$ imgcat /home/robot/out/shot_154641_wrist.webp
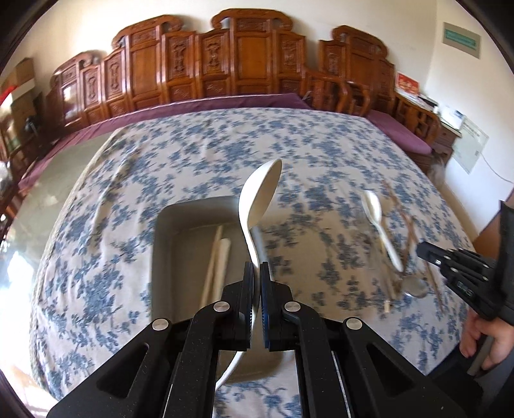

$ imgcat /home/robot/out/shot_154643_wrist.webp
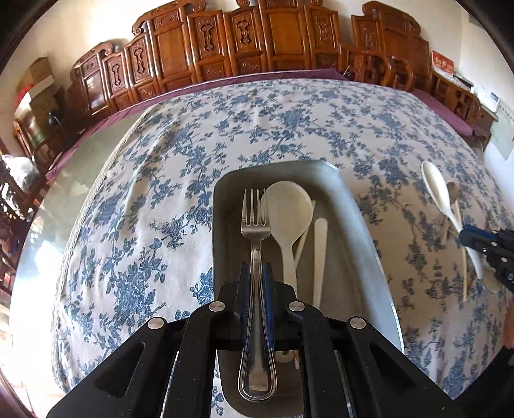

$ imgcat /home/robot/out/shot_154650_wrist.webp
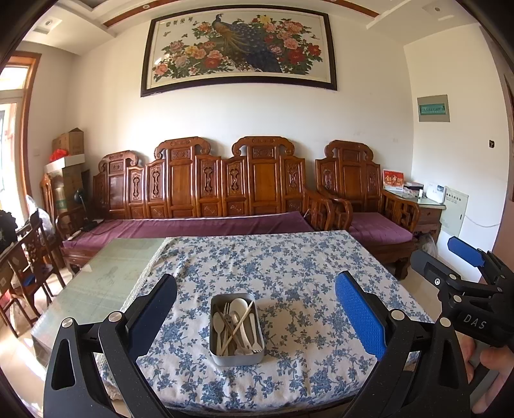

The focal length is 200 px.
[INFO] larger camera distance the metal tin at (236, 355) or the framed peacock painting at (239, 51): The framed peacock painting.
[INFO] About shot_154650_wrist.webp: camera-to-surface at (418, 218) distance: 115 cm.
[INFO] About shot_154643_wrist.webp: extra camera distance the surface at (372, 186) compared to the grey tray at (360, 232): 8 cm.
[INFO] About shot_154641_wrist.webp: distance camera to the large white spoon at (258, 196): 15 cm.
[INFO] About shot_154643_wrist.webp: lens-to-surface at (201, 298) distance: 18 cm.
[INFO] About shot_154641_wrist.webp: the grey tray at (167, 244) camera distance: 24 cm.
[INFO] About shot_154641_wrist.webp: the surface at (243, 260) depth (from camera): 25 cm.
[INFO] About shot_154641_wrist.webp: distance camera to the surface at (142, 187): 34 cm.
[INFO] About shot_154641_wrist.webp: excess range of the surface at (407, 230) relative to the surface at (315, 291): 7 cm.
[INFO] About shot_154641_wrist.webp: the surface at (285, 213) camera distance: 31 cm.
